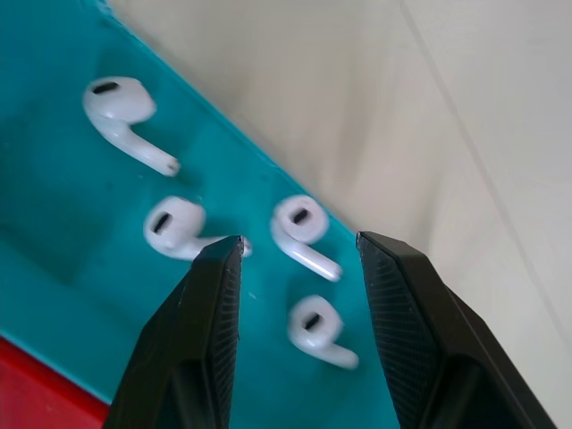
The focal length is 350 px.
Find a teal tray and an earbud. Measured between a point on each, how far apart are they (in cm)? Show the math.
Teal tray: pixel (84, 281), depth ≈ 11.7 cm
Earbud: pixel (118, 103), depth ≈ 10.9 cm
Gap in the image plane ≈ 5.9 cm
Depth gap = 11.7 - 10.9 = 0.8 cm
Distance = √(gap in the image plane² + depth gap²) = √(5.9² + 0.8²) = 6.0 cm
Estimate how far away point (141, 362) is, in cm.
5.9
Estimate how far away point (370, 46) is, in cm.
13.8
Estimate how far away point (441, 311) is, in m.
0.06
